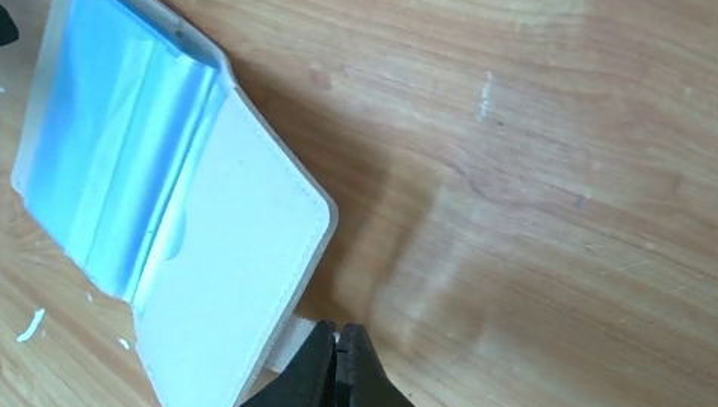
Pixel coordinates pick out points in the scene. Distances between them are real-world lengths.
The distance from point column 70, row 404 to point column 647, row 144 is 26 cm.
The depth of point column 647, row 144 is 14 cm.
The distance from point column 647, row 35 to point column 11, row 26 is 24 cm.
